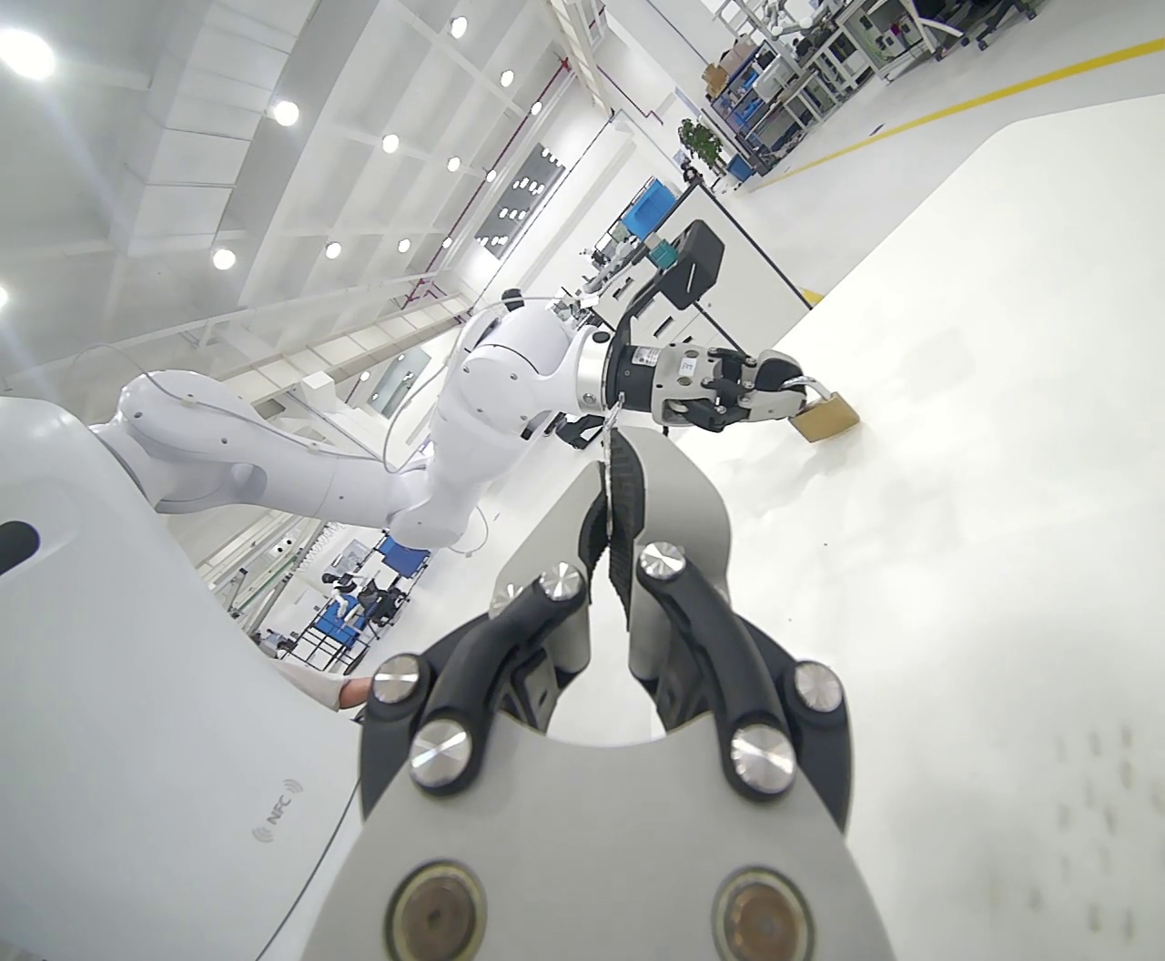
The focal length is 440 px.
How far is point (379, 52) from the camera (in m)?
3.17
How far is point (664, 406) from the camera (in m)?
0.35
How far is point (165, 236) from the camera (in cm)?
275.4
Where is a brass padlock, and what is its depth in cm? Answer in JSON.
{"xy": [823, 419], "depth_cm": 35.2}
